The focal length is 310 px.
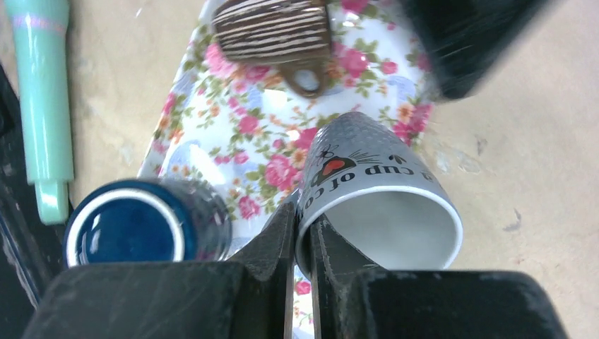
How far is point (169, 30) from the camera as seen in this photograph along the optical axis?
286mm

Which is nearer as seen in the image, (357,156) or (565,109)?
(357,156)

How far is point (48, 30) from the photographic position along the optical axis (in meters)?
0.263

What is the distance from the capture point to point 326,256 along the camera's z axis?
0.084 metres

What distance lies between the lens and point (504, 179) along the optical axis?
0.837ft

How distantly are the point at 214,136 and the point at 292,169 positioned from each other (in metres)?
0.076

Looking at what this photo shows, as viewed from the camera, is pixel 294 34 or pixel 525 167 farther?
pixel 525 167

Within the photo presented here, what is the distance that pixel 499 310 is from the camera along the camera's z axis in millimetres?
31

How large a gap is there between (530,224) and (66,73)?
16.87 inches

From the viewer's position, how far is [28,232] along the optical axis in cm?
27.9

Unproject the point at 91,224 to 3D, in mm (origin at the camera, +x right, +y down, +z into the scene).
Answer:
(-128, 30, 182)

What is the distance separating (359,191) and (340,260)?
31 millimetres

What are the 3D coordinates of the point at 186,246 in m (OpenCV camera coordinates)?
(-0.071, 0.043, 0.182)

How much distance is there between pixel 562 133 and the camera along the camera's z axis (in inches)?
10.01

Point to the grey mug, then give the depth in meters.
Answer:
[367,184], 0.107 meters

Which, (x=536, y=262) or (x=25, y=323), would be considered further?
(x=25, y=323)

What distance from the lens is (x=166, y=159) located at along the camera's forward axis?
27.6 cm

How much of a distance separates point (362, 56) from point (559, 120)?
174 millimetres
